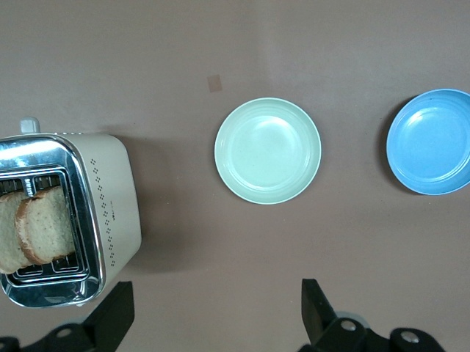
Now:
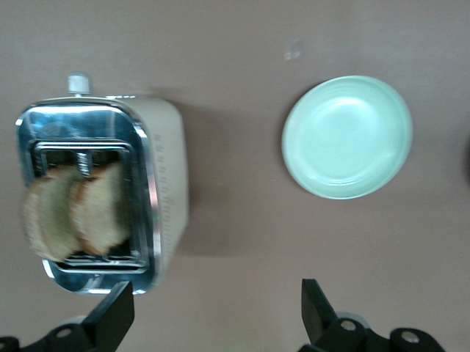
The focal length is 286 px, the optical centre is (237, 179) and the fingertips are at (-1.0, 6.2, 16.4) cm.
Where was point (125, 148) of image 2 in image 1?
[63, 171]
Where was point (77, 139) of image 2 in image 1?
[23, 168]
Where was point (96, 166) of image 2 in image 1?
[41, 189]
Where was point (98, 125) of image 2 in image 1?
[39, 154]
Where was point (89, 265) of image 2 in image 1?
[40, 280]
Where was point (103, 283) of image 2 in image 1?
[53, 294]
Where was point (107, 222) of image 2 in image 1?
[50, 235]
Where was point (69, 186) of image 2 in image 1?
[19, 209]
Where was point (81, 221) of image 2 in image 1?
[24, 233]
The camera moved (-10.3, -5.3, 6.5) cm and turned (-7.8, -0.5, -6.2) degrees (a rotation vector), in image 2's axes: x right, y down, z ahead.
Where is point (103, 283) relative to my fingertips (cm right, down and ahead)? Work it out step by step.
In image 1: (53, 294)
Lens distortion: small
Without the rotation = (53, 294) rotated by (7.8, 0.5, 6.2) degrees = (55, 231)
Shift in y = 231 − 283 = -52 px
Pixels from centre = 231 − 179 = 52 px
Depth = (focal length × move down − pixels from centre × move ahead) ÷ shift = (286 × (-5.3) − 52 × 6.5) ÷ (-52) = (-1515.8 − 338) ÷ (-52) = -1853.8 ÷ (-52) = 35.6 cm
Right of the camera ≈ -16.9 cm
Down from the camera ≈ 13.1 cm
From the fingertips = (right, down, depth) − fingertips = (-16.9, 13.1, 35.6) − (-1.0, 6.2, 16.4) = (-15.9, 6.9, 19.2) cm
If I closed now, would that point be between the fingertips? no
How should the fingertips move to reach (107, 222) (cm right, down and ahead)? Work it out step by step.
In image 1: (50, 235)
Lens distortion: small
Without the rotation = (50, 235) rotated by (7.8, 0.5, 6.2) degrees = (53, 175)
Shift in x = 53 − 107 = -54 px
Pixels from centre = 53 − 237 = -184 px
Depth = (focal length × move right − pixels from centre × move ahead) ÷ shift = (286 × (-10.3) − (-184) × 6.5) ÷ (-54) = (-2945.8 − (-1196)) ÷ (-54) = -1749.8 ÷ (-54) = 32.4 cm
Right of the camera ≈ -14.9 cm
Down from the camera ≈ 4.9 cm
From the fingertips = (right, down, depth) − fingertips = (-14.9, 4.9, 32.4) − (-1.0, 6.2, 16.4) = (-13.9, -1.3, 16.0) cm
If I closed now, would that point be between the fingertips? no
